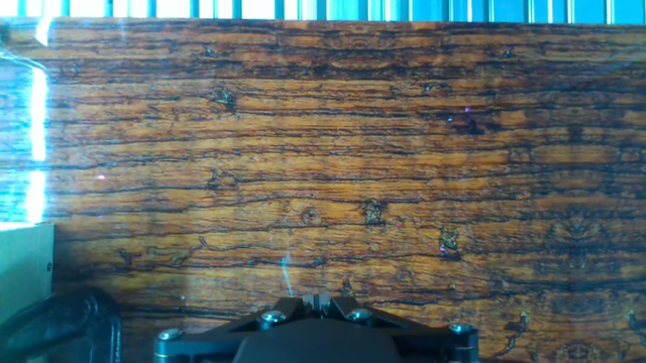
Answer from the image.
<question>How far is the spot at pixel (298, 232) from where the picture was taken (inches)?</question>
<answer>approx. 17.0 in</answer>
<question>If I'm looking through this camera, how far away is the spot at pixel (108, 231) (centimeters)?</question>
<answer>approx. 42.4 cm</answer>
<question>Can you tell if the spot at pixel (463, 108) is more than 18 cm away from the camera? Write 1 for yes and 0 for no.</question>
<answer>1</answer>
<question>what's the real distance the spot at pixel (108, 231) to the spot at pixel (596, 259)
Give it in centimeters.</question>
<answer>approx. 46.2 cm</answer>
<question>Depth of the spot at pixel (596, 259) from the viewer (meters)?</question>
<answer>approx. 0.441 m</answer>
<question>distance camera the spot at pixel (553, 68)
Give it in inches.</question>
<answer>approx. 17.5 in</answer>
